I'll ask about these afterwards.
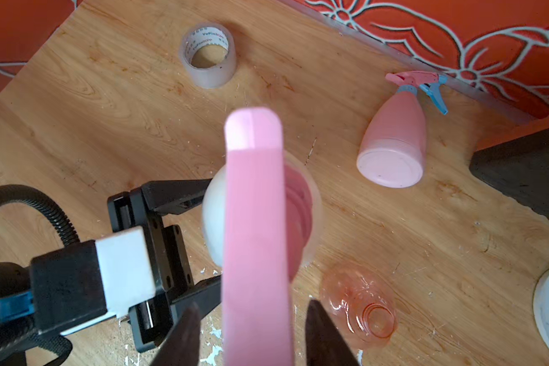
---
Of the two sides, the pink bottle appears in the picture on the right.
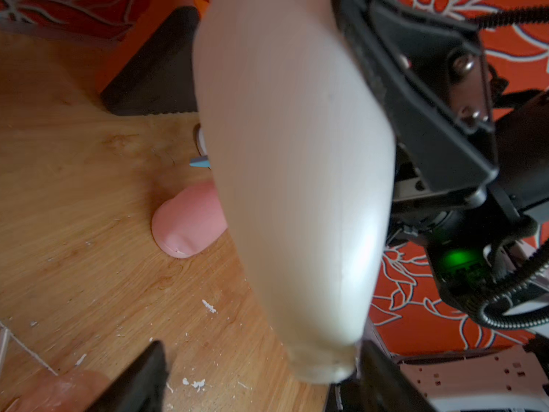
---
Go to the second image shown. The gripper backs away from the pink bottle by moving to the right.
